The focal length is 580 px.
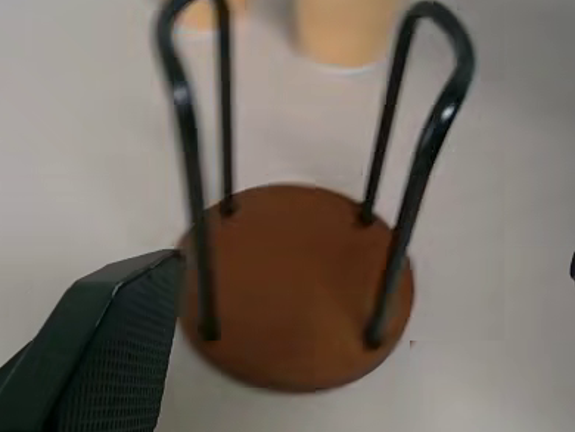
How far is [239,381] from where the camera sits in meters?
0.222

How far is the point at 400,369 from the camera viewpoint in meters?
0.231

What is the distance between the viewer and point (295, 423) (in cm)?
21.5

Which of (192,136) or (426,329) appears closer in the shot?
(192,136)

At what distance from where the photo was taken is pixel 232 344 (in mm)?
225

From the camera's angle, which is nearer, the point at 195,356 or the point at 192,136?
the point at 192,136

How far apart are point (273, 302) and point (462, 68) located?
0.410 feet

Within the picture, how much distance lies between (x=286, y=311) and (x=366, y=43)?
18.8 centimetres

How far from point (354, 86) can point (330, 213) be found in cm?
11.2

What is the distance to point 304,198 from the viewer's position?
27.2 centimetres

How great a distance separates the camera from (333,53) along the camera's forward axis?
1.156 ft

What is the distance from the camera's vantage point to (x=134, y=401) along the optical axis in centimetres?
7.8

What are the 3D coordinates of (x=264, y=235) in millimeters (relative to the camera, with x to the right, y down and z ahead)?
(-10, 9, 258)

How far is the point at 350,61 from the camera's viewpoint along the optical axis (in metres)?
0.354

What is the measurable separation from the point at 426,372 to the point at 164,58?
0.157 m

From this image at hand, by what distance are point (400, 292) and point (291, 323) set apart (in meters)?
0.049

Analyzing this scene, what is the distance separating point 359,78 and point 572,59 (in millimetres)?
152

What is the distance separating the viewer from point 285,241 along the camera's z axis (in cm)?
25.6

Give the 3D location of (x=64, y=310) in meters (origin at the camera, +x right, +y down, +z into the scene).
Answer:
(-0.028, 0.012, 0.074)

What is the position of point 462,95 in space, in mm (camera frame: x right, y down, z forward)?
(45, -31, 147)
